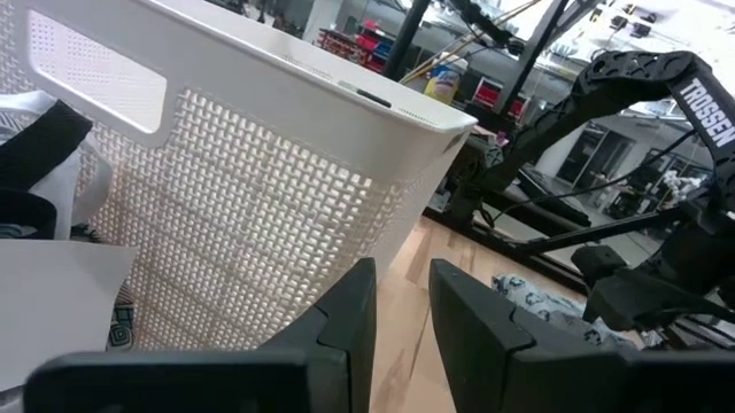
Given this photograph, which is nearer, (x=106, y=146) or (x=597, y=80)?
(x=106, y=146)

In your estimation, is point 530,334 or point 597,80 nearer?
point 530,334

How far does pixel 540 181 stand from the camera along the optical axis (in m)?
1.101

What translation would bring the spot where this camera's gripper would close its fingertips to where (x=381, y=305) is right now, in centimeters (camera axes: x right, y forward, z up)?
(0.3, 32.3, -9.2)

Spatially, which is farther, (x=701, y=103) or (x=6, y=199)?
(x=701, y=103)

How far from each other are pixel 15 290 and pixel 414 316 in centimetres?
37.1

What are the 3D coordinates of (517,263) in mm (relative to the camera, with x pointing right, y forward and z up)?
(301, 761, -109)

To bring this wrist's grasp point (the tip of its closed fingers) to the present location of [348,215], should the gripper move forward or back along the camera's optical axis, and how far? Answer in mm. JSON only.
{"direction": "forward", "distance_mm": 36}

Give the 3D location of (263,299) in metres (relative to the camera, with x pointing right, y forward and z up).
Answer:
(-0.049, 0.171, -0.041)

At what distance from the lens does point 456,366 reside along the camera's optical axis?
0.084 meters

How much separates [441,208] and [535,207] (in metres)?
0.320

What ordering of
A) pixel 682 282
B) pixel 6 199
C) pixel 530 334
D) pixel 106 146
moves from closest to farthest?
1. pixel 530 334
2. pixel 6 199
3. pixel 106 146
4. pixel 682 282

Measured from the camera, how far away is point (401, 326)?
0.409 m

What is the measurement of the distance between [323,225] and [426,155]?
1.95 inches

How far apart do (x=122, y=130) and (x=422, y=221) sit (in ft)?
2.051

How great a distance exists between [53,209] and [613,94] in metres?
0.583

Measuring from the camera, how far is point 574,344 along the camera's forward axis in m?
0.060

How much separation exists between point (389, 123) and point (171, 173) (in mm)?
103

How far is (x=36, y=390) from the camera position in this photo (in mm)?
36

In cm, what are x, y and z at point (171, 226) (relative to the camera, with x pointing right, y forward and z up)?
(-9.4, 17.5, -0.8)

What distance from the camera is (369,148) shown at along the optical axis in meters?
0.134

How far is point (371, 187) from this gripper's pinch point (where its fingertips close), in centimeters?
4.3

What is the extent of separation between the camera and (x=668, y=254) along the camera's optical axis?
391mm

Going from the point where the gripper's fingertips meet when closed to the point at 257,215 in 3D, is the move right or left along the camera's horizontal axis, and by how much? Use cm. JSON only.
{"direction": "left", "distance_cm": 5.8}

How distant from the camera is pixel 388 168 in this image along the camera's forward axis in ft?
0.450

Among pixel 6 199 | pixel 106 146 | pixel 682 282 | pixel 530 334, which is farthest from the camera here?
pixel 682 282

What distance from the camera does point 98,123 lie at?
16.9cm
